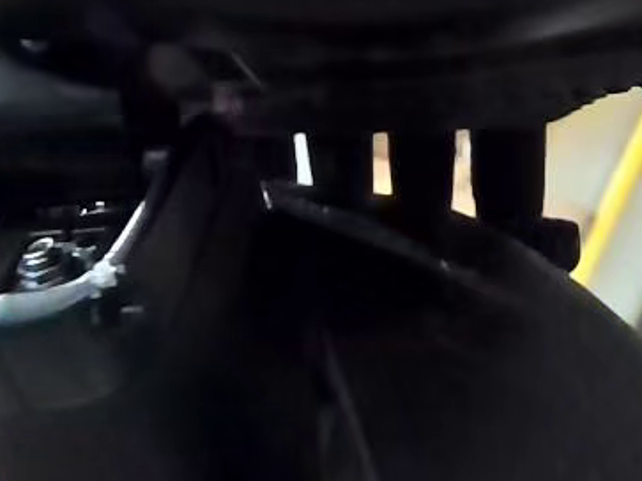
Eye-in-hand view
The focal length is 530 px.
camera distance: the spot at [478, 435] less than the spot at [331, 137]?
yes
Let me check the distance from the spot at [331, 137] to the housing at pixel [457, 412].
0.047 metres
depth of the housing at pixel [457, 412]
0.067 metres
How far into the scene is the spot at [398, 71], counting from the camera?
0.062 metres
Tell me the distance from the camera to the spot at [243, 221].
0.080 metres
If I'm looking through this camera, how far away is the spot at [471, 428]?
0.066 metres
Find the depth of the spot at [237, 305].
0.076 metres
How much distance separates the camera from the spot at [52, 428]?
0.064 metres
